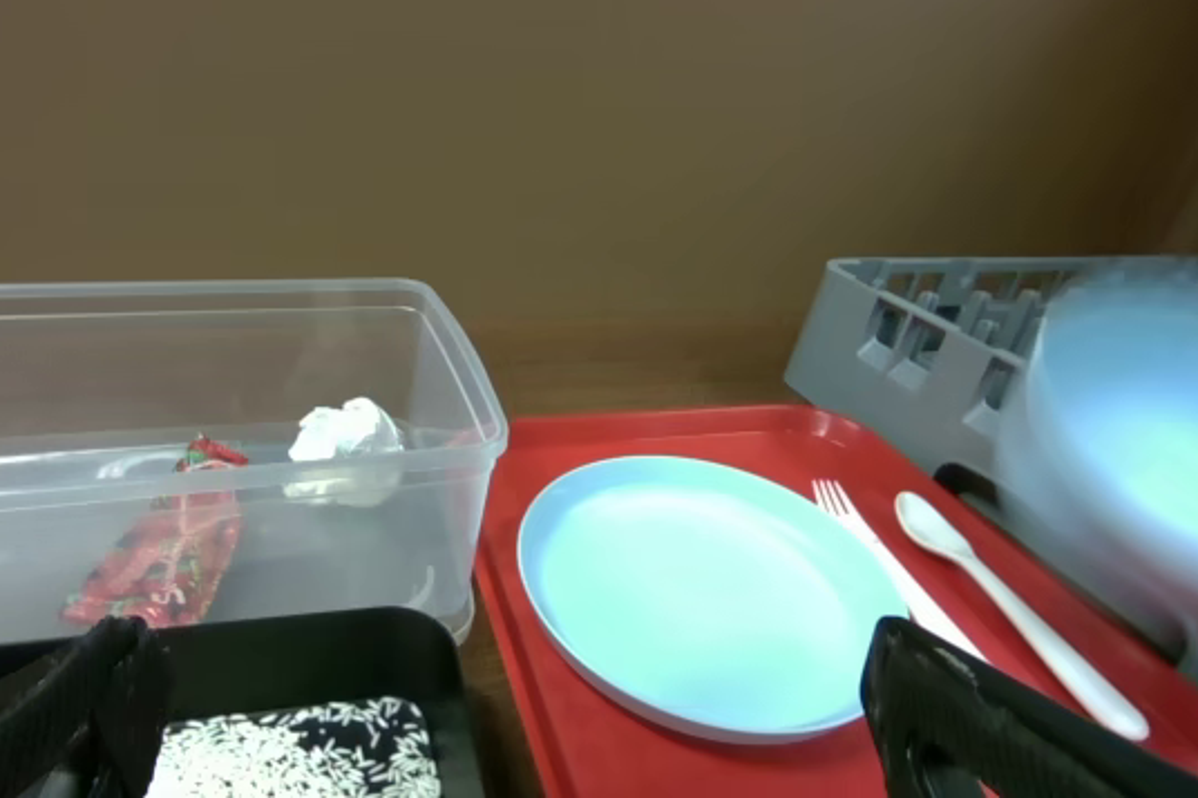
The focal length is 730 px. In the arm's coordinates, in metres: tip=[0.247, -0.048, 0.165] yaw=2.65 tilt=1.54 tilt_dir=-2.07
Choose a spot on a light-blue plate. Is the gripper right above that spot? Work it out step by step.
Light-blue plate: pixel (711, 597)
Going straight down, the gripper lands: below the picture
Error right in the picture ≈ 0.112 m
Error up in the picture ≈ 0.198 m
Picture right, in the arm's axes = (cos(yaw), sin(yaw)) = (cos(2.65), sin(2.65)) = (-0.882, 0.472)
Picture up, in the arm's axes = (-sin(yaw), cos(yaw)) = (-0.472, -0.882)
Move = error right × picture right + error up × picture up = 0.112 × (-0.882, 0.472) + 0.198 × (-0.472, -0.882) = (-0.192, -0.122) m
New position = tip + move = (0.247, -0.048) + (-0.192, -0.122) = (0.055, -0.170) m
Distance to move = √((-0.192)² + (-0.122)²) = 0.227 m
Lined up (within 0.02 m)? 0.227 ≥ 0.02, so no
